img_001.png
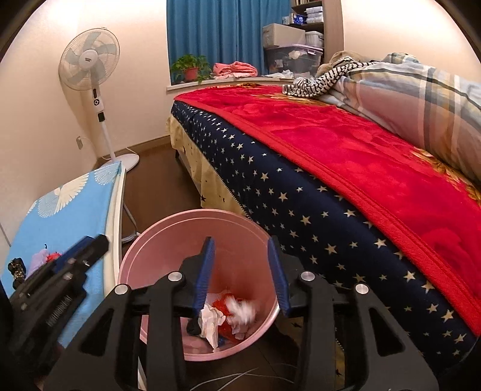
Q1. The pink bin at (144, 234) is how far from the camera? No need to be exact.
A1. 0.28 meters.

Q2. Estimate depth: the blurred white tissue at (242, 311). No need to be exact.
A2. 0.36 meters.

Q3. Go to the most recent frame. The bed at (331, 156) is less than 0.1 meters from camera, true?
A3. No.

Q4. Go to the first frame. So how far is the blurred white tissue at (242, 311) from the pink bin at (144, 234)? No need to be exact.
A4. 0.27 meters.

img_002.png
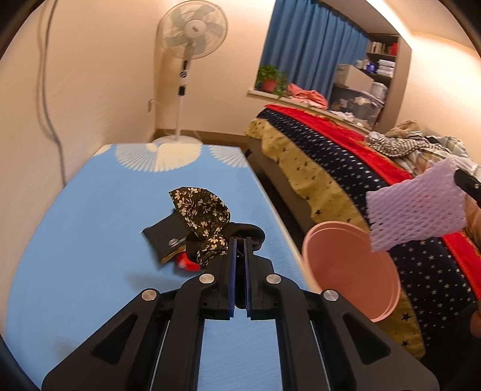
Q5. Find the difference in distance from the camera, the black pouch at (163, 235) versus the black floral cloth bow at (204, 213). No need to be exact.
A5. 0.11 meters.

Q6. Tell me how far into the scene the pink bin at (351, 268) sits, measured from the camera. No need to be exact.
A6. 0.39 meters.

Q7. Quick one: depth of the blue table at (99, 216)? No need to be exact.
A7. 0.25 meters.

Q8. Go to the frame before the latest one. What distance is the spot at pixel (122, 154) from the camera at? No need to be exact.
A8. 1.29 meters.

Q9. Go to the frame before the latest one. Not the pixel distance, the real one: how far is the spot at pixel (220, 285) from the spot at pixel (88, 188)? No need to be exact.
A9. 0.46 meters.

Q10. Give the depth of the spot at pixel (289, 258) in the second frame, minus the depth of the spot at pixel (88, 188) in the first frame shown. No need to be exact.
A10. -0.14 meters.

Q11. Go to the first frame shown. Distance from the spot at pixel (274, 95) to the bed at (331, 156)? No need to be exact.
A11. 0.55 meters.

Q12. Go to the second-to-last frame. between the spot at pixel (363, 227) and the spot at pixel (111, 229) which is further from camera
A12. The spot at pixel (111, 229).

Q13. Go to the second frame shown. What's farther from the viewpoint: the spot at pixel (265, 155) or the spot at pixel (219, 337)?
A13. The spot at pixel (265, 155).

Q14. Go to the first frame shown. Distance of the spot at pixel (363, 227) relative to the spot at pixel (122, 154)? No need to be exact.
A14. 1.64 meters.

